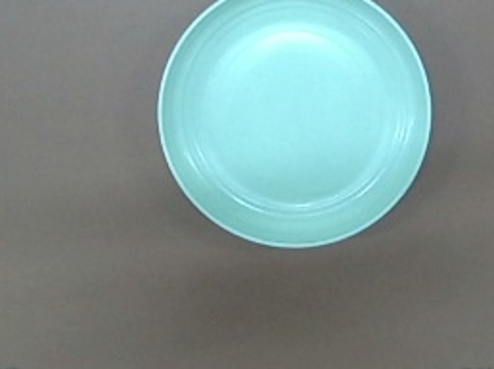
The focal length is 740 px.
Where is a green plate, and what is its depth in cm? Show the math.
Location: (293, 88)
Edge pixels: (159, 113), (429, 113)
Apparent span = 429 - 159 = 270 px
Physical span ≈ 19.5 cm
Distance = focal length × physical span / apparent span = 740 × 19.5 / 270 = 53.4 cm
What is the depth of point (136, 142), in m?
0.564
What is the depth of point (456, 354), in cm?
58.2
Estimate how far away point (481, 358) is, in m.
0.582
